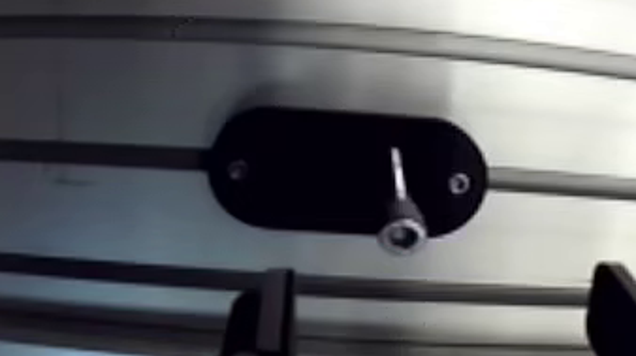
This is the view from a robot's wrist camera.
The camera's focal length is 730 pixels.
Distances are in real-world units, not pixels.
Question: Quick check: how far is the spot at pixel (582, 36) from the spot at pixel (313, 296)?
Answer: ~14.9 centimetres

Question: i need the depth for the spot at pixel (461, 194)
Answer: ~26.9 centimetres

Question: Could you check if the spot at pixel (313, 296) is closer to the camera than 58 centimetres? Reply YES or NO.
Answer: YES

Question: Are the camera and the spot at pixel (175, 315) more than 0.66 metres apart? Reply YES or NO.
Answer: NO

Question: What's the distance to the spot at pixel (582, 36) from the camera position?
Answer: ~26.0 centimetres

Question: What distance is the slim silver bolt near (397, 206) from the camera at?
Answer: ~23.4 centimetres

